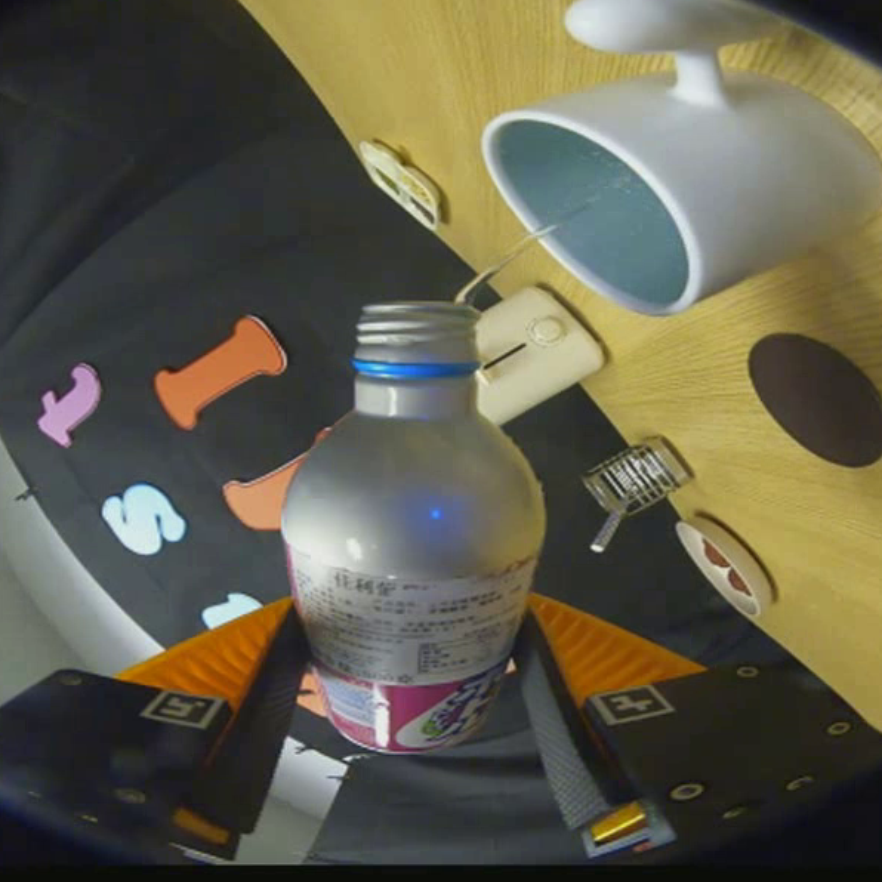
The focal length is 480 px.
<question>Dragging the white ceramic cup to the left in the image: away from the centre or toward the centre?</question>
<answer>toward the centre</answer>
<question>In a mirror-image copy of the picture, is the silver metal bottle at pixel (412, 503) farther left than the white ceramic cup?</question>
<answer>no</answer>
